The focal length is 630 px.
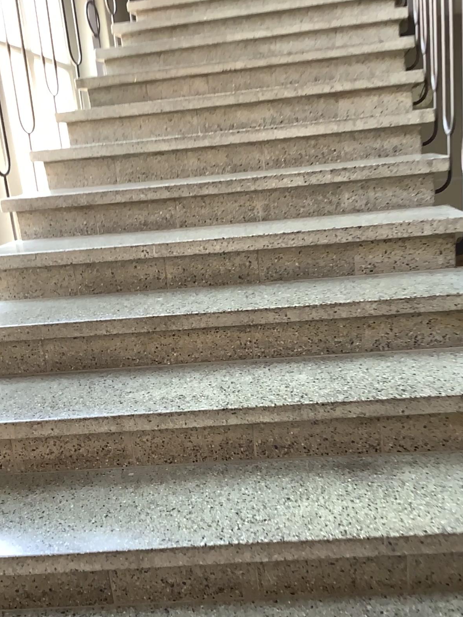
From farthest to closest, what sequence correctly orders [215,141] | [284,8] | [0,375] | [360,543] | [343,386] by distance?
[284,8], [215,141], [0,375], [343,386], [360,543]

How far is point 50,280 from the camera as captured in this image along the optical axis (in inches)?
84.1

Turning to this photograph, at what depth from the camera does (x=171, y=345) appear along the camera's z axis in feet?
5.94

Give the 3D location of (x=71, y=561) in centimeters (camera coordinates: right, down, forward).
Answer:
(-33, 52, 128)

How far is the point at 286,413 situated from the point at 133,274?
820 millimetres

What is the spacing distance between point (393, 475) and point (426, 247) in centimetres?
83

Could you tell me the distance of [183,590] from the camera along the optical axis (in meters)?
1.29

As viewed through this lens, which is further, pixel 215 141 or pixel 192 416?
pixel 215 141

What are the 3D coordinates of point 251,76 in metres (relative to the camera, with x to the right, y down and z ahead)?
(0.09, -1.08, 2.97)

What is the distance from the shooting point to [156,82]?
3.05m

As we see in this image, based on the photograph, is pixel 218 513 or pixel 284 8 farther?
pixel 284 8

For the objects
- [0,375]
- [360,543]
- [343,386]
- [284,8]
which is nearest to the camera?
[360,543]

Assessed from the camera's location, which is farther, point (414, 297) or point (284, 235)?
point (284, 235)

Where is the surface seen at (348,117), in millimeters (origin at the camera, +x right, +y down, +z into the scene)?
(477, -773, 2578)

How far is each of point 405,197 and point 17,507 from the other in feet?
5.30

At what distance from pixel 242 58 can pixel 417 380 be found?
2.18 metres

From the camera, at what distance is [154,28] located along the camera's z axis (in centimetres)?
362

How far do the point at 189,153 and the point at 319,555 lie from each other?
70.5 inches

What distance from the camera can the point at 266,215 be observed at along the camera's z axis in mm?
2269

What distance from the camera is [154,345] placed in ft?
5.95

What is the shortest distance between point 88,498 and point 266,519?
426 millimetres

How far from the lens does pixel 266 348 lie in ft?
5.84

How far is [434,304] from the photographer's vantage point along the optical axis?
1679mm
